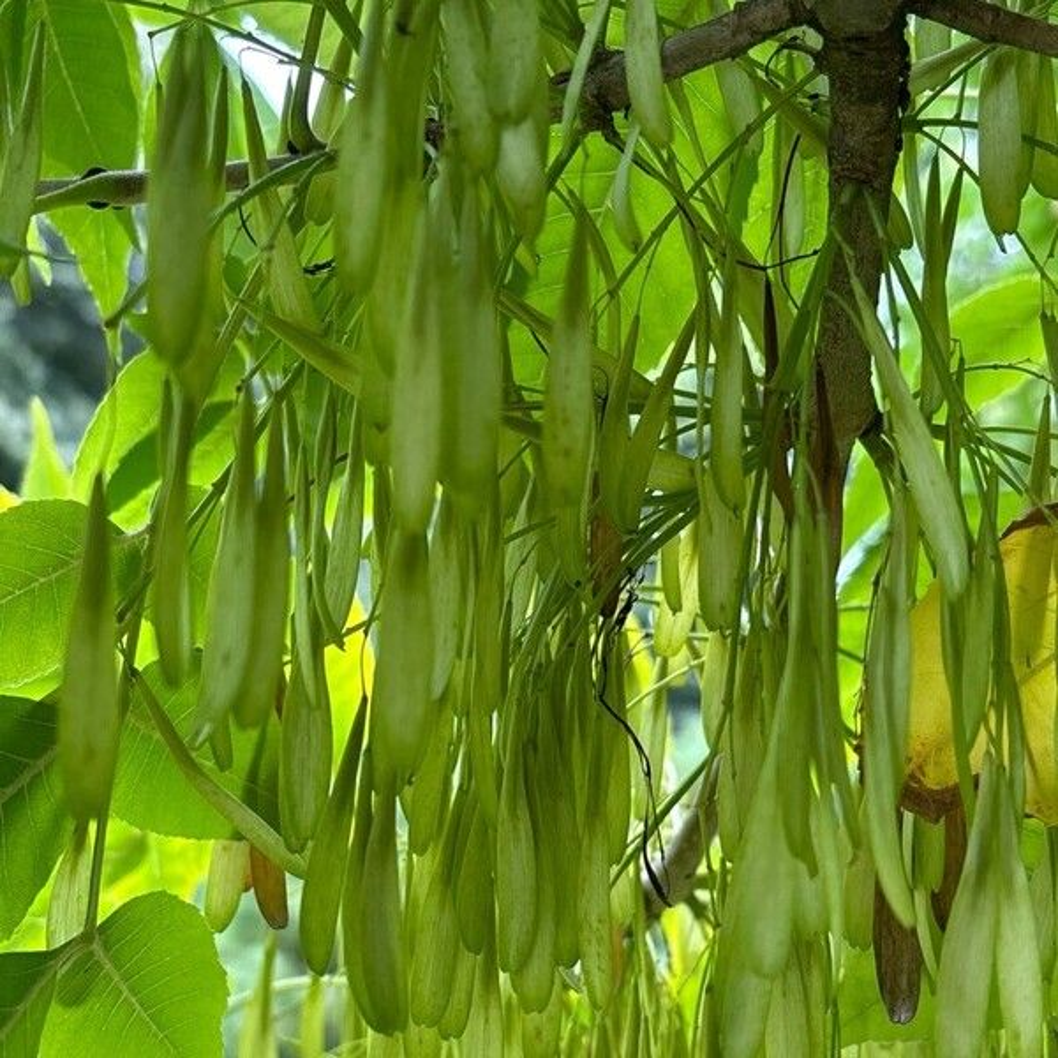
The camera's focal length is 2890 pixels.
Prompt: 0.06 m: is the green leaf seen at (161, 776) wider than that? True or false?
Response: false

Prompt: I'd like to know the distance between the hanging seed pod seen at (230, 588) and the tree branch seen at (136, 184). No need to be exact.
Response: 0.08 m

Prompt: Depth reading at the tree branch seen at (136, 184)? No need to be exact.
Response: 0.39 m

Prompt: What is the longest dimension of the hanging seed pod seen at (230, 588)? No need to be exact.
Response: 0.04 m

